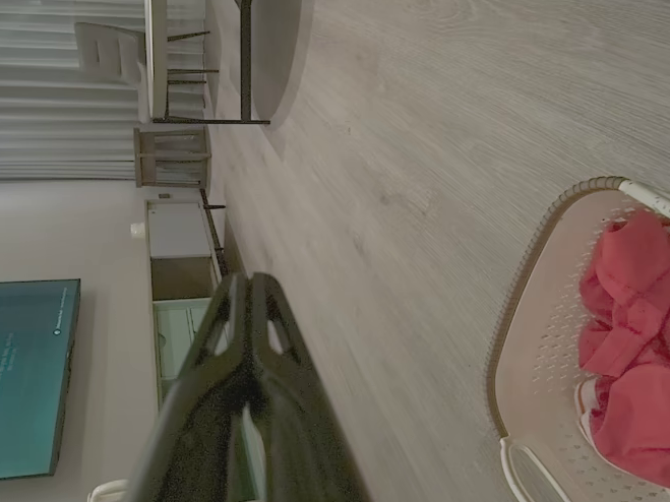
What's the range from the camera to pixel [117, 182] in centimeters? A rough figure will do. 423
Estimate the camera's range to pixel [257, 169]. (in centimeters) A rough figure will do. 220
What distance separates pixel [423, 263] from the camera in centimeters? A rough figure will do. 97
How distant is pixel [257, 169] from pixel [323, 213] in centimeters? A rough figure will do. 86
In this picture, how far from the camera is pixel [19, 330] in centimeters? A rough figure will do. 255
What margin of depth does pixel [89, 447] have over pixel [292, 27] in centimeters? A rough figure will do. 62
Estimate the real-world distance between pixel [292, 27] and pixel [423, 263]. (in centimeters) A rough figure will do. 102
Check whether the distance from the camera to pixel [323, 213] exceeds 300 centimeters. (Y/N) N.
